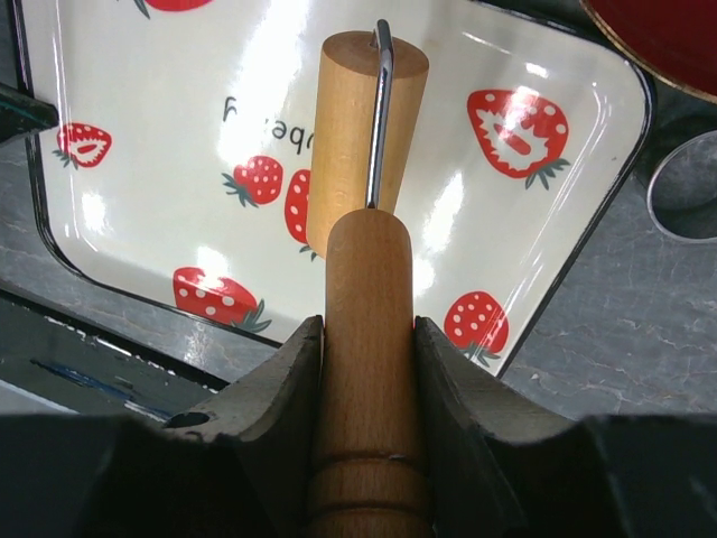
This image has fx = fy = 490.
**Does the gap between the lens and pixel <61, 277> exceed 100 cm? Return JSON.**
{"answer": false}

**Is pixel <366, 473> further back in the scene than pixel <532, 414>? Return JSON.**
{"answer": true}

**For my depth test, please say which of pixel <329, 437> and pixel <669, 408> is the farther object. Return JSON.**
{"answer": "pixel <669, 408>"}

